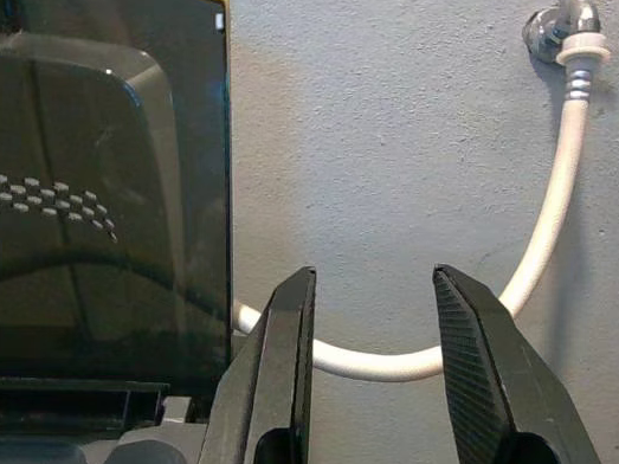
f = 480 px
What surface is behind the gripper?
Wall
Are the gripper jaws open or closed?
Open
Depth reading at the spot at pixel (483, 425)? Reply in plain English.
The spot at pixel (483, 425) sits 7.6 centimeters from the camera.
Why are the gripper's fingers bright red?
The gripper's fingers are black, not bright red.
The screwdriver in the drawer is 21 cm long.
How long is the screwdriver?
The screwdriver is 21 cm long.
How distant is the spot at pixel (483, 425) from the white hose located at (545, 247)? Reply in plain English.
distance from the white hose located at (545, 247) to the spot at pixel (483, 425) is roughly 30.5 centimeters
